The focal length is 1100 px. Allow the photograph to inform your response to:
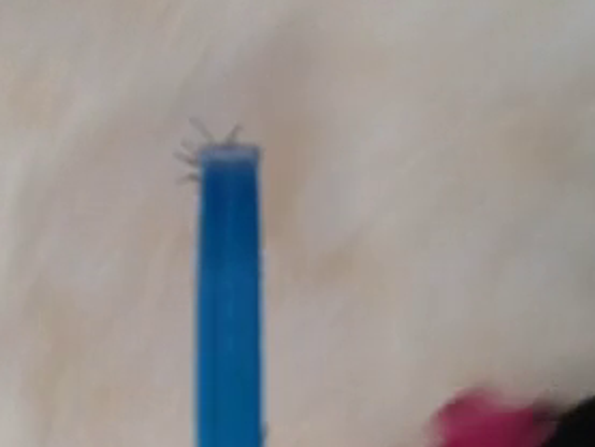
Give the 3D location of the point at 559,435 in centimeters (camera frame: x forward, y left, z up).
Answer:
(24.2, -5.9, -4.7)

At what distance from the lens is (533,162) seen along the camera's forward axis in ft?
0.897

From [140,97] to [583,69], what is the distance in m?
0.146

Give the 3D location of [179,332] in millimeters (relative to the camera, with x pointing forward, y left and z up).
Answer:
(318, 35, -32)

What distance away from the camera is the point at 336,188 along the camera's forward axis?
302 mm

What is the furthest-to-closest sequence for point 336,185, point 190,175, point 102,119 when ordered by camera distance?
1. point 102,119
2. point 190,175
3. point 336,185

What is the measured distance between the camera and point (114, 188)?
34.6 cm

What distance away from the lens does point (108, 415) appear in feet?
1.062

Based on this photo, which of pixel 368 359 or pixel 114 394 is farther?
pixel 114 394

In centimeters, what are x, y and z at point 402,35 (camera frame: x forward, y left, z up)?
(30.4, -2.9, 5.2)

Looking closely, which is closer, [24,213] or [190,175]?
[190,175]

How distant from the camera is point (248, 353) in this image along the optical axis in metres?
0.125

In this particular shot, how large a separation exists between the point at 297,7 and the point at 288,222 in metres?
0.067

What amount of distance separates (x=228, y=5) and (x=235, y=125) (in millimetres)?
42

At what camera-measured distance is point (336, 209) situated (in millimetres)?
300

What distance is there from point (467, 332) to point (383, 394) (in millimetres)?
27

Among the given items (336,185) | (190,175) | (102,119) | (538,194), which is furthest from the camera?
(102,119)

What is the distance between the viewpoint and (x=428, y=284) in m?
0.280

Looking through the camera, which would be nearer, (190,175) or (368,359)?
(368,359)

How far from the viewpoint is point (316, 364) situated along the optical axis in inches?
11.45

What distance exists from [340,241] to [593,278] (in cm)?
7.1

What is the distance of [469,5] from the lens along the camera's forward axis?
0.295 m

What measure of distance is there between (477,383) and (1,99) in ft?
0.697
